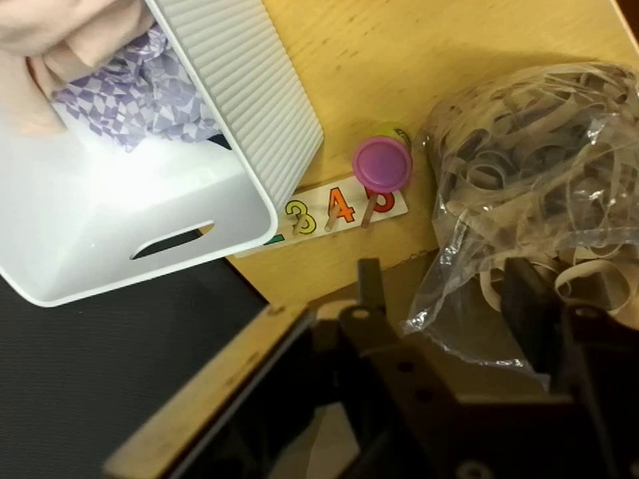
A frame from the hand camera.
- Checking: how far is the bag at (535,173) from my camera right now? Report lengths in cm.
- Around 29.2 centimeters
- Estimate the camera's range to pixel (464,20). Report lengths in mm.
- Around 378 millimeters
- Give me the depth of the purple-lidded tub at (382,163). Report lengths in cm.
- Around 41.4 centimeters
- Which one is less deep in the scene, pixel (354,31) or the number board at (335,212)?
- Pixel (354,31)
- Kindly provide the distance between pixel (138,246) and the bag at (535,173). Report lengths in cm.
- Around 38.1 centimeters
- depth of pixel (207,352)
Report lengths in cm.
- Around 59.1 centimeters
